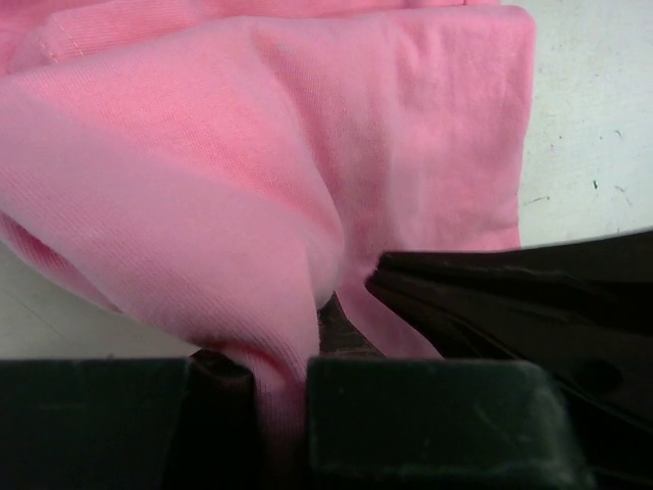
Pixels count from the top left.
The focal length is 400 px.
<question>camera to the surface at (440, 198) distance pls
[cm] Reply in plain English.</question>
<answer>It's roughly 17.4 centimeters from the lens.</answer>
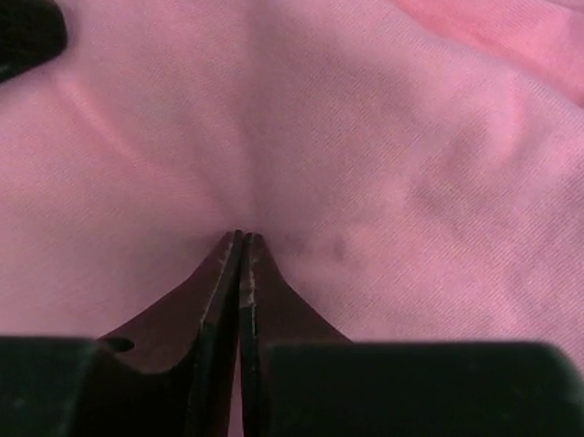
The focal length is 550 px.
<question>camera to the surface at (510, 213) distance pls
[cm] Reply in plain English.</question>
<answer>It's roughly 12.3 centimeters from the lens.</answer>
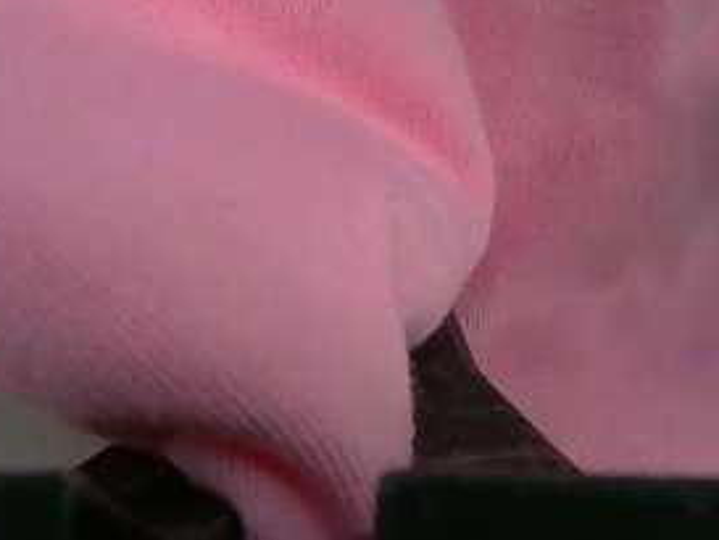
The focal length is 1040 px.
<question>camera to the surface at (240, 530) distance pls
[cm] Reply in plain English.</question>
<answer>It's roughly 6.6 centimeters from the lens.</answer>
